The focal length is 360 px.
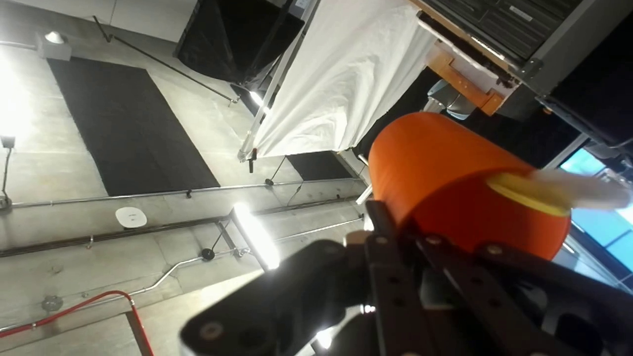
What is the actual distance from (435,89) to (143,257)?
244.7 centimetres

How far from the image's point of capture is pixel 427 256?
0.118 meters

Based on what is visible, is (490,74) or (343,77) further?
(343,77)

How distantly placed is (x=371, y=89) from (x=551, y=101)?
3.576 feet

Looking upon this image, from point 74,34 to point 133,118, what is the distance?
1.439 meters

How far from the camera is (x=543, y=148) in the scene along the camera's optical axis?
232.9 centimetres

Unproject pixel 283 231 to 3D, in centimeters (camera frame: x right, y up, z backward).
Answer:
(-38.4, -56.7, -399.0)

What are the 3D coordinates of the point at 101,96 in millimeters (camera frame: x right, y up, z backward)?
(-2261, 876, -3791)

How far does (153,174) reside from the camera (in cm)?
345.5

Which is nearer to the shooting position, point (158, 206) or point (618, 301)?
point (618, 301)

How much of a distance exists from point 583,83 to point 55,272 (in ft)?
10.328

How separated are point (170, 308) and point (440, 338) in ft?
9.722

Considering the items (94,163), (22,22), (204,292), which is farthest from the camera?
(22,22)

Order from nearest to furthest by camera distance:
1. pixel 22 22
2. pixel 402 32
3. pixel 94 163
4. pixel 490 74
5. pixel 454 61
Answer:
pixel 490 74
pixel 454 61
pixel 402 32
pixel 94 163
pixel 22 22

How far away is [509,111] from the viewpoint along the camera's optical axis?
1.945m

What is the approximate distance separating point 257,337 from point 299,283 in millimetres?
20

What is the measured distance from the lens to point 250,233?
9.315ft

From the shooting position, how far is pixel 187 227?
129.13 inches

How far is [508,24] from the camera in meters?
1.270

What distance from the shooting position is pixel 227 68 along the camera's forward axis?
4.403 feet

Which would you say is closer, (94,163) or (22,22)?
(94,163)

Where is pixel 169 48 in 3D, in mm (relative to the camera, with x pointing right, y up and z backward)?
(-2089, 1855, -5108)

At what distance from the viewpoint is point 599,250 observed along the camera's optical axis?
502.1cm
